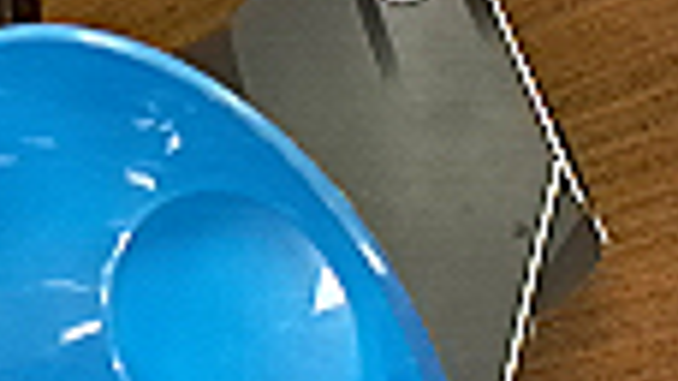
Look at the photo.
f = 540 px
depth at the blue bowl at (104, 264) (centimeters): 19
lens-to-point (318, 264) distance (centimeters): 16
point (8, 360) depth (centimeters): 17
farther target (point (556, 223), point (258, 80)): point (258, 80)
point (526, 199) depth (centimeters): 40
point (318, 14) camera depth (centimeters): 48
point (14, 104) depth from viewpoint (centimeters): 14
